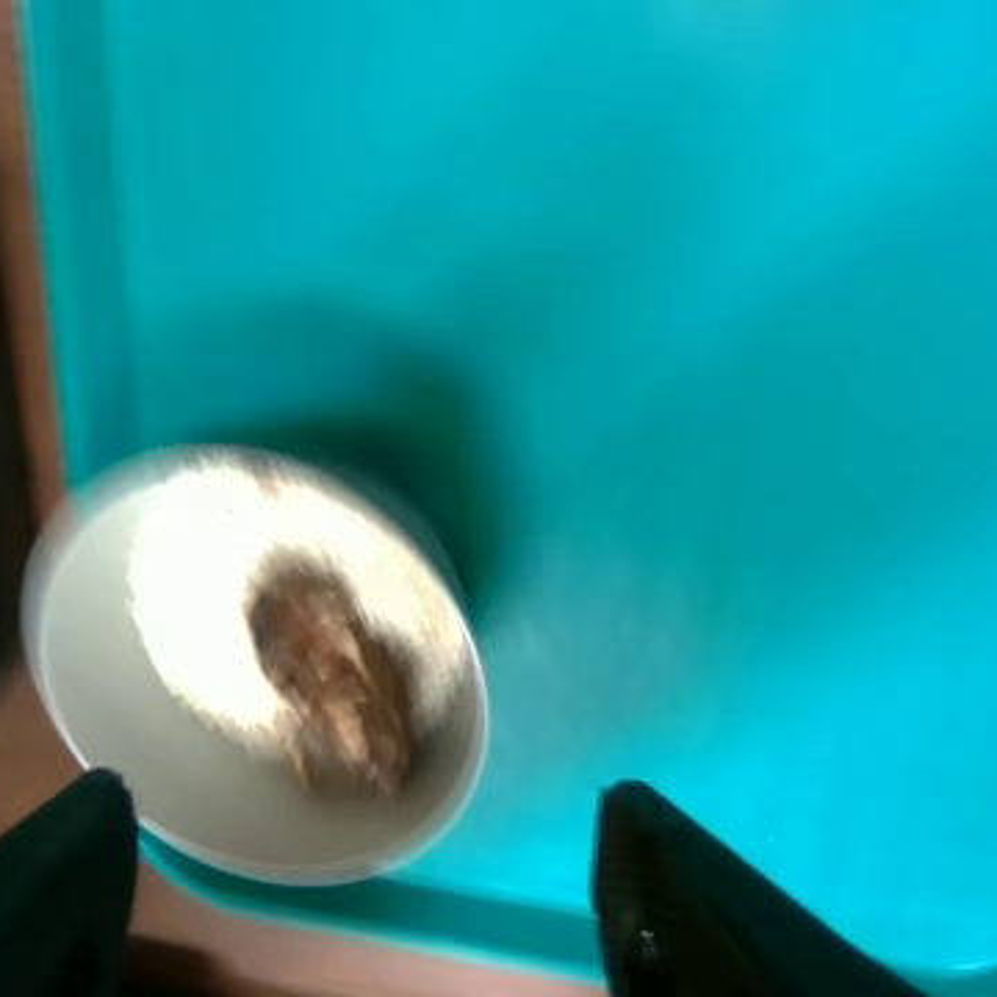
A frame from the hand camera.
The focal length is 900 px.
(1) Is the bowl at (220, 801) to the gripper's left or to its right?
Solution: left
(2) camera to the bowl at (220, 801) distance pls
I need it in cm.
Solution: 26.5 centimeters
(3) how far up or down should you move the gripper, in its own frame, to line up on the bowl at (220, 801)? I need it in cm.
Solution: down by 12.4 centimeters
